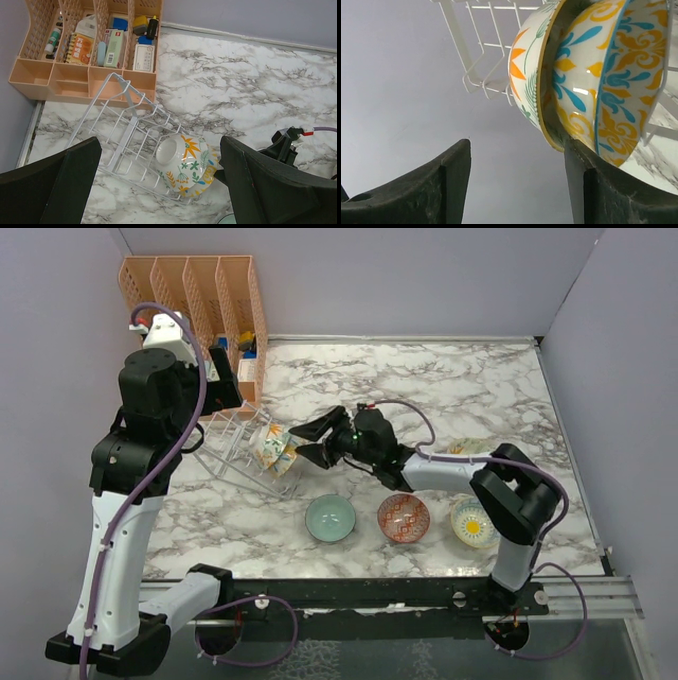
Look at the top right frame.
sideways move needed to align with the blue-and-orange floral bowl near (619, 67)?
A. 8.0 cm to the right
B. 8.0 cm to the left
A
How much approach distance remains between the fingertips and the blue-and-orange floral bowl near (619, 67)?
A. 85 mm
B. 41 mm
A
